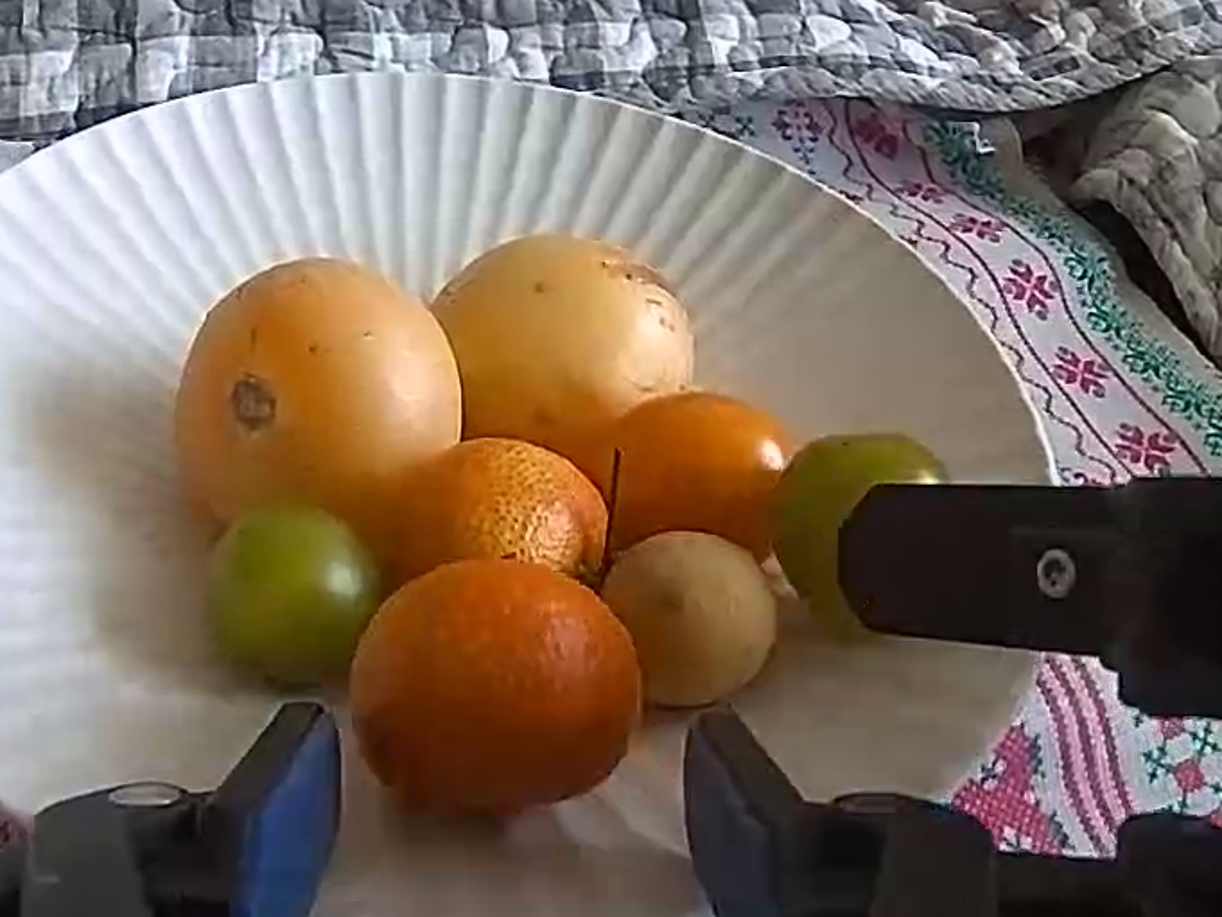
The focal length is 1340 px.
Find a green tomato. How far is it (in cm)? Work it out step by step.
Location: (795, 506)
Endpoints: (802, 596), (884, 433)
Size in pixels = √((884 − 802)² + (596 − 433)²) = 182 px
Actual size ≈ 2.8 cm
Depth = focal length × actual size ÷ size in pixels = 1340 × 2.8 ÷ 182 = 20.6 cm
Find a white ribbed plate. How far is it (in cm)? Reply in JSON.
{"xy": [8, 539], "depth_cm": 20.4}
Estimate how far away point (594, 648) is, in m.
0.16
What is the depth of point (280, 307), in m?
0.21
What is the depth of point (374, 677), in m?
0.16
